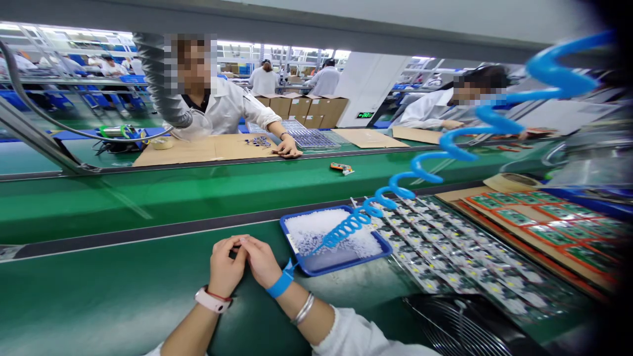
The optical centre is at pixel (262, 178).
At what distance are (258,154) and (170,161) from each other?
373 mm

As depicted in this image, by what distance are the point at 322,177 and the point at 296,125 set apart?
3.768ft

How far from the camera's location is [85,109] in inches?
120.97

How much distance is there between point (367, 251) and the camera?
1.177 feet

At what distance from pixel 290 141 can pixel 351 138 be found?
482 mm

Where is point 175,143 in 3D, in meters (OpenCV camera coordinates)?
(-0.441, -0.232, 0.779)

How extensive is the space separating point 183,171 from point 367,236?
691mm

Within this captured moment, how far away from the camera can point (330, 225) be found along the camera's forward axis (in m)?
0.401

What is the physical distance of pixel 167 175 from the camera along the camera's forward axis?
2.160 ft

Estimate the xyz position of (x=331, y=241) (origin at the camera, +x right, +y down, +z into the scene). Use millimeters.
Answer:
(167, 206, 372)

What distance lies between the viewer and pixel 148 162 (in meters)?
0.619

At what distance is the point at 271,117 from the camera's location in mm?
815

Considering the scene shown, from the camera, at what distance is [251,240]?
0.326 m

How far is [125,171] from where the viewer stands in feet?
1.976

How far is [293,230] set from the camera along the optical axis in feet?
1.269

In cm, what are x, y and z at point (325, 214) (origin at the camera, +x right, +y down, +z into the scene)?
(17.4, 13.3, 42.5)

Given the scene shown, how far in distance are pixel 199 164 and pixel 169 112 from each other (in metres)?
0.260
